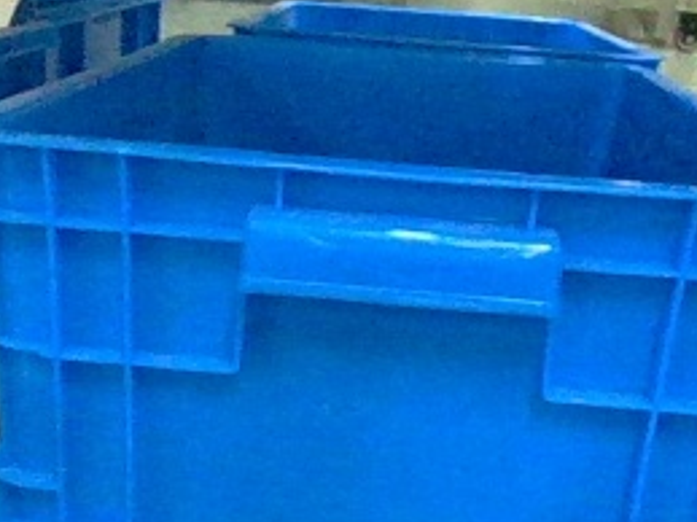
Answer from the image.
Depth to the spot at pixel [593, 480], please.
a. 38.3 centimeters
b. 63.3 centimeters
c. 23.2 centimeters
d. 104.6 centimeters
a.
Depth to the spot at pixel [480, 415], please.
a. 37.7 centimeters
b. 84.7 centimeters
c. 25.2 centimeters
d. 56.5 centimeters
a.
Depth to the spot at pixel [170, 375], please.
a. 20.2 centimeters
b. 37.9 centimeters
b.
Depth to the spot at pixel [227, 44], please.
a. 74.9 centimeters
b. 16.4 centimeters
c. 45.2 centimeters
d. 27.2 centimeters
a.
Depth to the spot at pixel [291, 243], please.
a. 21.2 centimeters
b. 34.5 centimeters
b.
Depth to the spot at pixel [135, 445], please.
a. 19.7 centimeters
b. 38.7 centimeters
b.
